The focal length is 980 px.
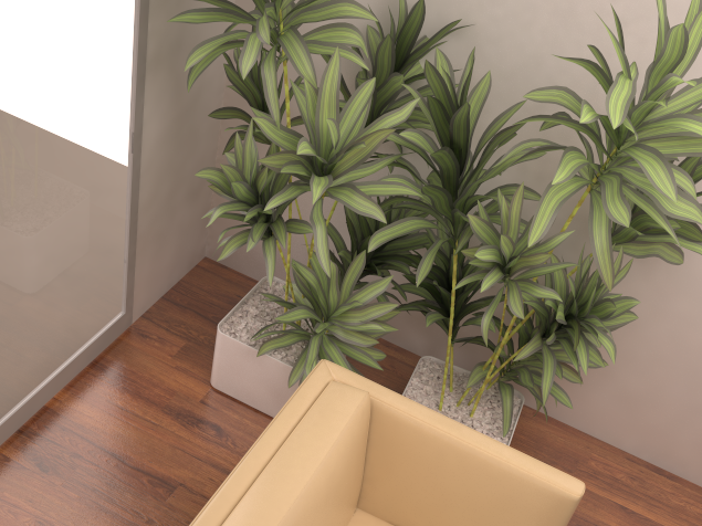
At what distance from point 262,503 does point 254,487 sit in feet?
0.20

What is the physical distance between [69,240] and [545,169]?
1693mm

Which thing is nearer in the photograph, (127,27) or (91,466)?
(127,27)

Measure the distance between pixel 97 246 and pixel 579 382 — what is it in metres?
1.86

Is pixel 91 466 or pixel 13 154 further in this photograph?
pixel 91 466

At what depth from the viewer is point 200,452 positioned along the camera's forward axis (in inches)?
141

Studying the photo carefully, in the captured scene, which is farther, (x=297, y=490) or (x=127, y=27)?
(x=127, y=27)

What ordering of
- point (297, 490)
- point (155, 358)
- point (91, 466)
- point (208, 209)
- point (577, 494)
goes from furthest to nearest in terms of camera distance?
point (208, 209), point (155, 358), point (91, 466), point (577, 494), point (297, 490)

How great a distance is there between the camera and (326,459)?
8.54 feet

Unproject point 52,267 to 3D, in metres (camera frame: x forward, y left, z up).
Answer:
(3.28, 1.01, -0.02)

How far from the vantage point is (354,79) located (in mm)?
3695

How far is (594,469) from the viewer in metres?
3.91

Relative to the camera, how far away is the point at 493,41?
3.39 m

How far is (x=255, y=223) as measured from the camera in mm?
3242

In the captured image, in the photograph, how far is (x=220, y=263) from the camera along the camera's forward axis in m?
4.48

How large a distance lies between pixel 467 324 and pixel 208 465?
108cm

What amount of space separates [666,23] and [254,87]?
1340mm

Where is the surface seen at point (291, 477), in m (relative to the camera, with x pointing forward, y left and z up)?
(2.53, 0.16, -0.56)

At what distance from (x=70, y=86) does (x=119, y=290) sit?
1067mm

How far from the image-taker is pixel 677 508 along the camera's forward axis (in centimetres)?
383

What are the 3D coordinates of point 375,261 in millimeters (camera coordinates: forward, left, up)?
(3614, -89, 5)

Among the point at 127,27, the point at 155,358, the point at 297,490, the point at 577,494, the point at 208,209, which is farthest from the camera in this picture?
the point at 208,209

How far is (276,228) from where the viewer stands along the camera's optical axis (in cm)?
322
